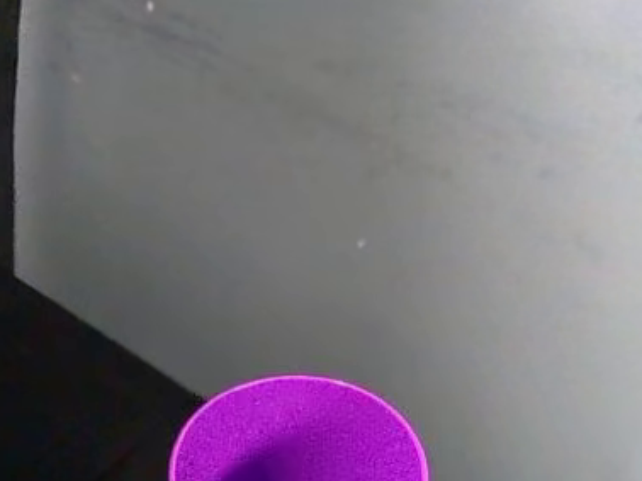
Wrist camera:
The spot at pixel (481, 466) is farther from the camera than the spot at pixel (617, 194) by 12.0 cm.
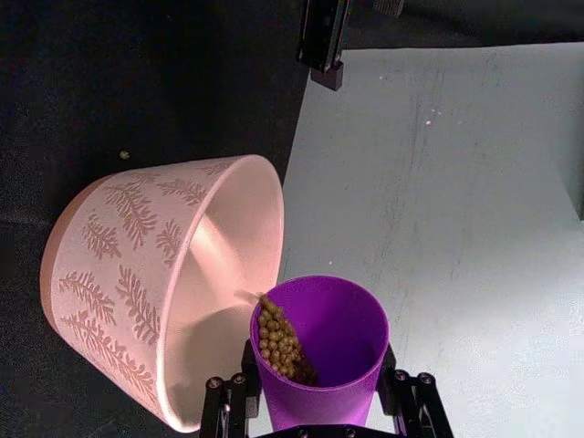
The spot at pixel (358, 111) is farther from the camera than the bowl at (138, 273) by 64.4 cm.
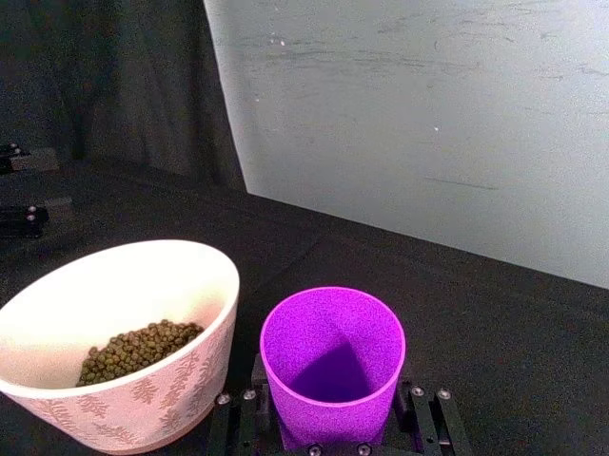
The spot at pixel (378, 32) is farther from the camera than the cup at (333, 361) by 45.8 cm.
